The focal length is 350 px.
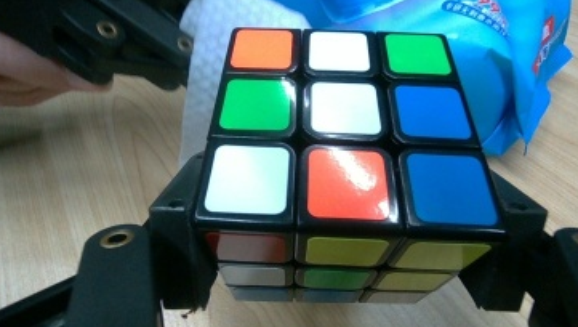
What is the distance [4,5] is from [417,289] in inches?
5.36

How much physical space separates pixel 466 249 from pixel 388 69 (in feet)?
0.125

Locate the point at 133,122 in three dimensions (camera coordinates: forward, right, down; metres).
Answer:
(0.219, -0.097, -0.026)

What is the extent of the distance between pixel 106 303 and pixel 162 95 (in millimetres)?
207

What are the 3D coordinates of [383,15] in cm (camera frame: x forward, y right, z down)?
(17.6, 4.8, -7.6)

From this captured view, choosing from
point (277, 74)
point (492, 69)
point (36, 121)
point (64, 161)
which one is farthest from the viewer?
point (36, 121)

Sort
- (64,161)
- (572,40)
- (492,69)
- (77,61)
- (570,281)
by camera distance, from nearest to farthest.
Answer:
(570,281) < (77,61) < (492,69) < (64,161) < (572,40)

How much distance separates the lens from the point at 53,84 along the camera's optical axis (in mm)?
123

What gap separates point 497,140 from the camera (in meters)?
0.177

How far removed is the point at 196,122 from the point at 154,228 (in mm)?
59

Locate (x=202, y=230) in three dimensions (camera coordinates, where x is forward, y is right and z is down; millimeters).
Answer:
(56, -14, 11)

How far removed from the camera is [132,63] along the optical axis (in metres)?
0.108

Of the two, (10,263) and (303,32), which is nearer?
(303,32)

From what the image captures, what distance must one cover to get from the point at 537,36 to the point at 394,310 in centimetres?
14.9

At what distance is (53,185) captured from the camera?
190mm

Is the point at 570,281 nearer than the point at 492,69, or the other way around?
the point at 570,281

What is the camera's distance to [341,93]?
0.227 ft

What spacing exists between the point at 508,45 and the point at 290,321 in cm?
15.3

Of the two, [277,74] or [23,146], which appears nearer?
[277,74]

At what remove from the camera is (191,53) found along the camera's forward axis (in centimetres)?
10.9

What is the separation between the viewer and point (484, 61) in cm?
15.4

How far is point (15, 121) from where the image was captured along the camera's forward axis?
0.727ft

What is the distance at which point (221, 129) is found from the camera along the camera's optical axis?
6.4 centimetres
